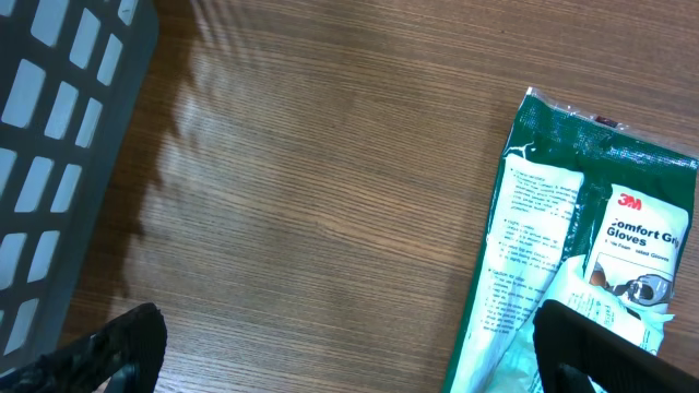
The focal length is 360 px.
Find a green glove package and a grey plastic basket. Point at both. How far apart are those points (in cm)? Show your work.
Green glove package: at (593, 202), depth ~ 23.1 cm
Grey plastic basket: at (76, 43), depth ~ 16.5 cm
Offset in the image plane ~ 29.8 cm
Depth offset = 23.1 - 16.5 = 6.6 cm
Total distance = sqrt(offset in the image plane**2 + depth offset**2) = sqrt(29.8**2 + 6.6**2) = 30.5 cm
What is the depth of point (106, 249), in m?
0.23
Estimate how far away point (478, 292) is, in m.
0.22
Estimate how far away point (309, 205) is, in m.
0.24
